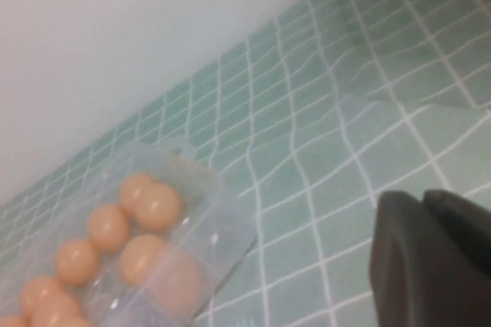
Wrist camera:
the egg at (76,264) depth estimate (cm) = 56.0
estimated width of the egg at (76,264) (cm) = 4.1
